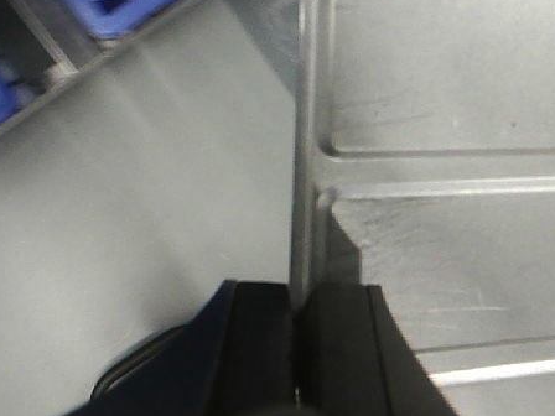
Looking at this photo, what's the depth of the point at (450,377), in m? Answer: Around 0.151 m.
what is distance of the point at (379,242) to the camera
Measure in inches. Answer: Around 5.4 in.
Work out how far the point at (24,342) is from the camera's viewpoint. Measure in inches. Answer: Around 36.3 in.
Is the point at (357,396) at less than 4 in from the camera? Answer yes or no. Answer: Yes.
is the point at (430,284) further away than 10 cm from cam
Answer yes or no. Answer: Yes.
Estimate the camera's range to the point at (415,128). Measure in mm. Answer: Around 134 mm.
